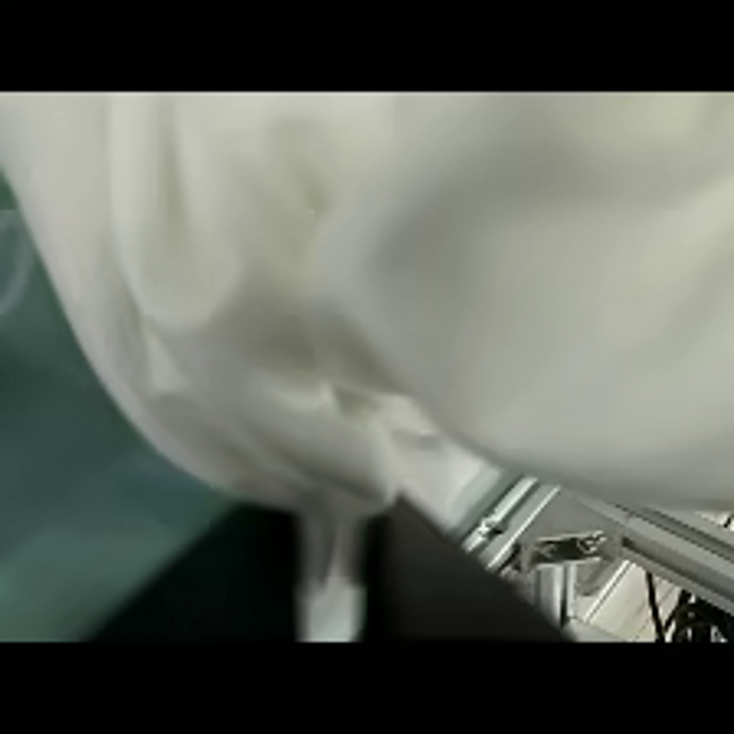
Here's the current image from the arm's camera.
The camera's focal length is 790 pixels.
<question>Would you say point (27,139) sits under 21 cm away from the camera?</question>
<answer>Yes.</answer>
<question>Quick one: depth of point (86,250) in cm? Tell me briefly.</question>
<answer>Close to 14.0 cm.</answer>
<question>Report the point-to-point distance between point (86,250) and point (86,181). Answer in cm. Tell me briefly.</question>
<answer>roughly 1.2 cm</answer>
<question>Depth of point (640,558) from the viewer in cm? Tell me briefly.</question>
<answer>About 34.8 cm from the camera.</answer>
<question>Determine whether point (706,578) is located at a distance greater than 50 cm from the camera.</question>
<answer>No.</answer>
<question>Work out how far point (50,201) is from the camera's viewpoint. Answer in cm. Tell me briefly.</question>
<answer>13.3 cm from the camera.</answer>
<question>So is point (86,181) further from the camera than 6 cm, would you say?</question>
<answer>Yes.</answer>
